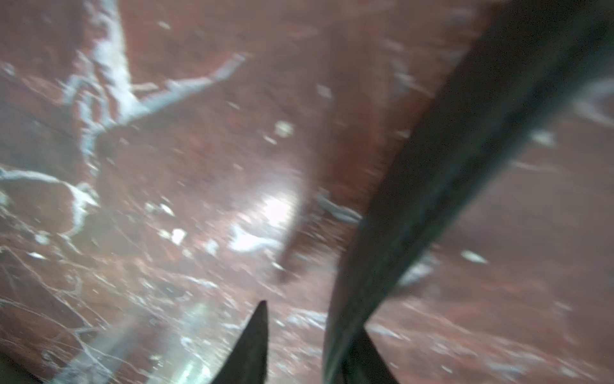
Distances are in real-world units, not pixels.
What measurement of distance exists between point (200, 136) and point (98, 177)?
6.6cm

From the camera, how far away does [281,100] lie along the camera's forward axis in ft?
0.214

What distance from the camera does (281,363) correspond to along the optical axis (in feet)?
0.465

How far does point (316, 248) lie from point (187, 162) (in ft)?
0.200

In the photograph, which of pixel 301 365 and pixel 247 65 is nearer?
pixel 247 65

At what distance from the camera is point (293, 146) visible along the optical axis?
2.80 inches

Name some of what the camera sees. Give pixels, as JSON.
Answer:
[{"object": "loose belt", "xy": [431, 172]}]

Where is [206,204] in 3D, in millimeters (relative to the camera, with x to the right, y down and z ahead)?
(-41, 6, 93)

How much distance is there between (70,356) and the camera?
0.270m

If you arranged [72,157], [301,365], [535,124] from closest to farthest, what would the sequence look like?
[535,124]
[72,157]
[301,365]

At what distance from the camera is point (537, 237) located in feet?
0.215

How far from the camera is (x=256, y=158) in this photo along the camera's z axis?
0.077 meters

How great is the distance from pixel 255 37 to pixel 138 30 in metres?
0.039

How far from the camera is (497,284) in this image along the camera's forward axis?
7.6cm

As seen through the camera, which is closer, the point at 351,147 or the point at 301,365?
the point at 351,147

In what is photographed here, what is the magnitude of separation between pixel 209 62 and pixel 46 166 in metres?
0.111

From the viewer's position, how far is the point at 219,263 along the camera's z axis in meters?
0.109

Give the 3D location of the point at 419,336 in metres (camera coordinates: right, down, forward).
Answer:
(0.054, 0.062, 0.098)
